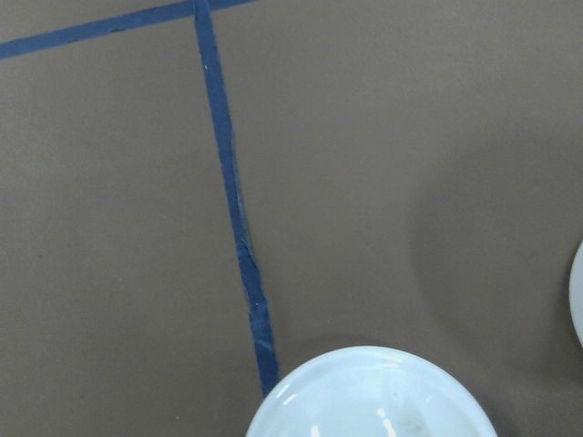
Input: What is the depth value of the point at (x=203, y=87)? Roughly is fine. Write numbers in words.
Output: twenty-two centimetres
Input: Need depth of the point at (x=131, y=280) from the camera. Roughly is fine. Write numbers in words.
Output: twenty-one centimetres
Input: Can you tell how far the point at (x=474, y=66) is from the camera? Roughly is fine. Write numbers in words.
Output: twenty-two centimetres
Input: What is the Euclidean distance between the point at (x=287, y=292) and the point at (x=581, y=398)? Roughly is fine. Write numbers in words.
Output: fourteen centimetres
